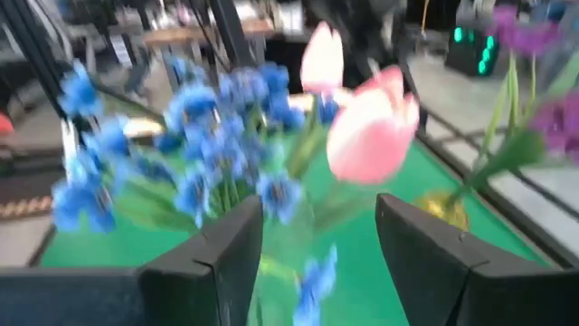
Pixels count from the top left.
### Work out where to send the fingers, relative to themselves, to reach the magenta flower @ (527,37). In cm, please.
right by 20.1, up by 6.7, forward by 18.3

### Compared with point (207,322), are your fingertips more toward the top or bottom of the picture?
top

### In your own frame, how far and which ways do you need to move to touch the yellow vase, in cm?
right by 18.9, down by 13.1, forward by 22.0

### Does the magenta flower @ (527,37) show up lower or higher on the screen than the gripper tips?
higher

